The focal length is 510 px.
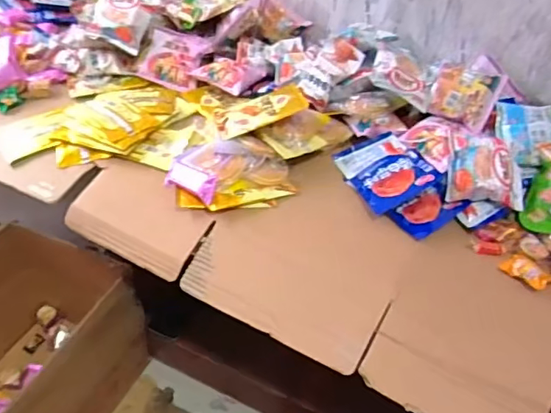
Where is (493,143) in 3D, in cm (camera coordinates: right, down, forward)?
(34.2, -9.7, 80.0)

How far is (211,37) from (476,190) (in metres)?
0.63

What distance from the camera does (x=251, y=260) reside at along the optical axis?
746 millimetres

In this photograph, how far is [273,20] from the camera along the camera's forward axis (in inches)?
42.02

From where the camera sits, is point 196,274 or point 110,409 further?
point 110,409

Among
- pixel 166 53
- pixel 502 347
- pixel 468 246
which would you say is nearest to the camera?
pixel 502 347

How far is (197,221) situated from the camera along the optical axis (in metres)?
0.77

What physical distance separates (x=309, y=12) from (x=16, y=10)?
66.7 centimetres

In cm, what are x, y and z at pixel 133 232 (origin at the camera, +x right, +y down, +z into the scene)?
(-21.8, 4.0, 78.4)

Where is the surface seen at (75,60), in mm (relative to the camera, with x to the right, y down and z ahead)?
(-393, -285, 1010)

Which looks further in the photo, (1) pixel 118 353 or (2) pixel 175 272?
(1) pixel 118 353

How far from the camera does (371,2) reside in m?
1.01

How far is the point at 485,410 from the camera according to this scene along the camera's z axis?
633 mm

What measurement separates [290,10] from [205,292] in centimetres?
66.2

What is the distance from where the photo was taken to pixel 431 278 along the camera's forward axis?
0.73 metres

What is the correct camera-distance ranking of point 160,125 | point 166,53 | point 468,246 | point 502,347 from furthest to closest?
point 166,53
point 160,125
point 468,246
point 502,347

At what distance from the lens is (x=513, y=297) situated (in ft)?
2.35

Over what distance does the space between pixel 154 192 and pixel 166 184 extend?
0.078 feet

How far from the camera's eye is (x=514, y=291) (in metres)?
0.72

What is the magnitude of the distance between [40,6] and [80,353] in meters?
0.84

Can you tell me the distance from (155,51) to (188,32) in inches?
4.45

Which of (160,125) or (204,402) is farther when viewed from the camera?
(204,402)

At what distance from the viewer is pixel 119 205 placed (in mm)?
800
